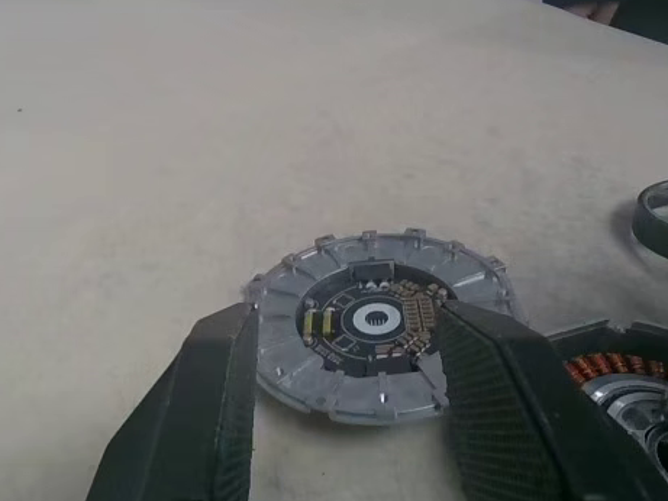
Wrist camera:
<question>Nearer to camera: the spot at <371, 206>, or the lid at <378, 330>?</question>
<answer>the lid at <378, 330></answer>
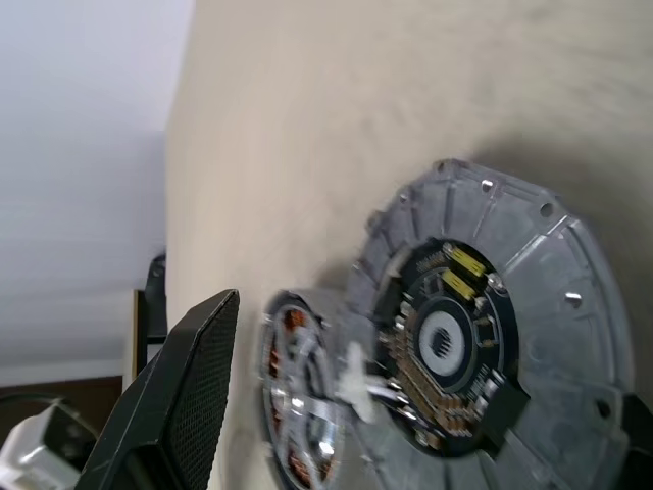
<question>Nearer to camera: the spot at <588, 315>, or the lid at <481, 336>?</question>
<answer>the spot at <588, 315></answer>
